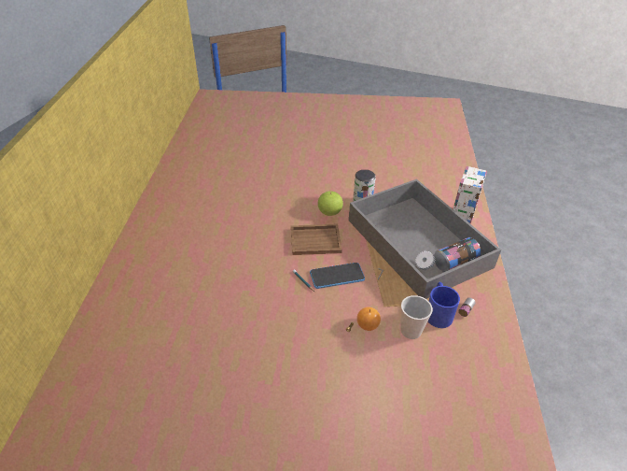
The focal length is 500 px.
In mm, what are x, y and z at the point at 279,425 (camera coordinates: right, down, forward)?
(-77, 429, 1120)

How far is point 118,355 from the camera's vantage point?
48.85 inches

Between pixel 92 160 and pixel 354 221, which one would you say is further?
pixel 354 221

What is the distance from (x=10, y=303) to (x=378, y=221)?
1066mm

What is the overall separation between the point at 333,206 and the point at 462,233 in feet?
1.317

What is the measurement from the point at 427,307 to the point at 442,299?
0.100m

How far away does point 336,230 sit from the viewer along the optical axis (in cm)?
158.0

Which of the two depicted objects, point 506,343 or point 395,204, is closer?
point 506,343

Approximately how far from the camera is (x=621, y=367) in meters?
2.155

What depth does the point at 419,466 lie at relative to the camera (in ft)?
3.494

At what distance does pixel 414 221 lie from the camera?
1630 mm

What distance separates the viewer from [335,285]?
56.12 inches

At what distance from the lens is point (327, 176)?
1.814 meters

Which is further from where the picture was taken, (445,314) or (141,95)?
(141,95)

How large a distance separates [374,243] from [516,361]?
50.0 cm

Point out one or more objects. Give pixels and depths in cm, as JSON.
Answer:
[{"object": "box", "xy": [469, 192], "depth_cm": 152.6}, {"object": "gear", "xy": [424, 264], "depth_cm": 146.1}, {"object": "mug", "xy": [445, 299], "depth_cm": 134.9}, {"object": "cup", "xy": [415, 310], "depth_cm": 130.7}]

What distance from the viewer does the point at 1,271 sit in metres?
1.013

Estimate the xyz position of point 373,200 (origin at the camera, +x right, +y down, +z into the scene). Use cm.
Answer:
(19.3, -11.3, 162.4)
